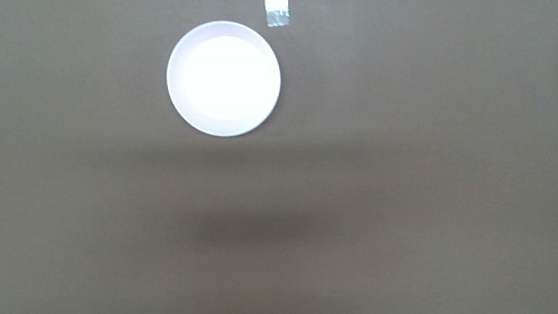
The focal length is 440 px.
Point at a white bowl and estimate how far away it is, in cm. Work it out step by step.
Position in the image: (222, 77)
Edge pixels: (182, 37), (264, 120)
Size in pixels = sqrt((264 - 182)^2 + (120 - 37)^2) = 117 px
True size ≈ 13.0 cm
Distance from the camera = focal length * true size / size in pixels = 440 * 13.0 / 117 = 48.9 cm
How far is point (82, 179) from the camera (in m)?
0.535
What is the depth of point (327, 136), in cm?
52.5
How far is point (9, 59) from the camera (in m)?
0.497
